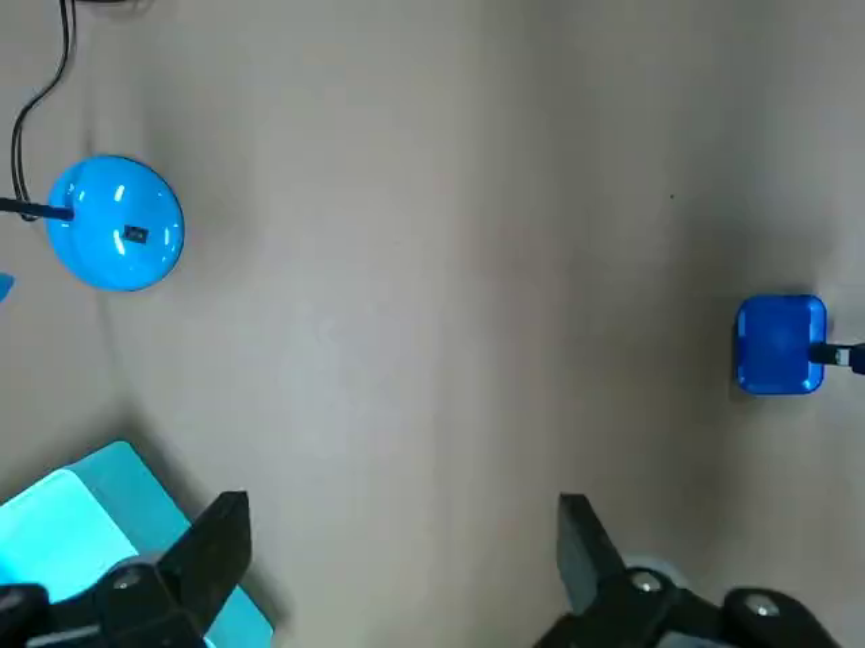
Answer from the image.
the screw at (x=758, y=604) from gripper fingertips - 93 millimetres
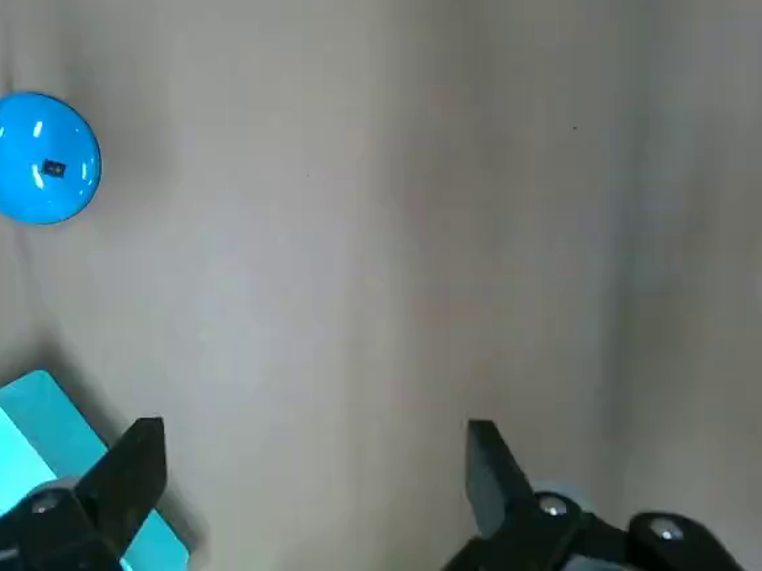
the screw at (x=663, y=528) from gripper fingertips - 93 millimetres
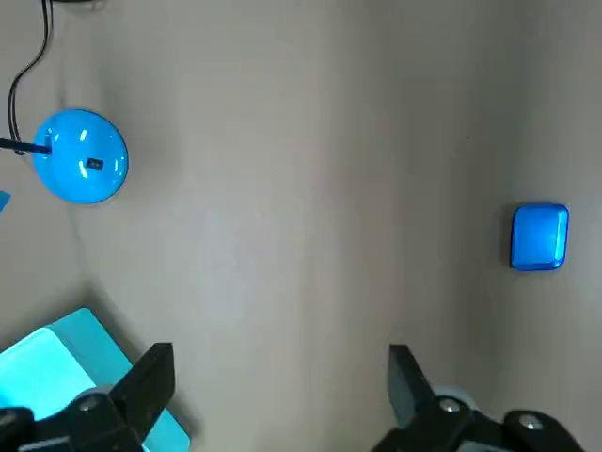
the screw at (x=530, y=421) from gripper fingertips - 93 millimetres
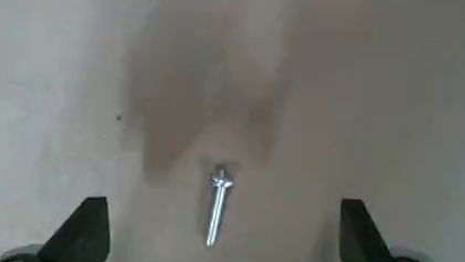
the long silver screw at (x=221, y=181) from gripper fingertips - 16 millimetres
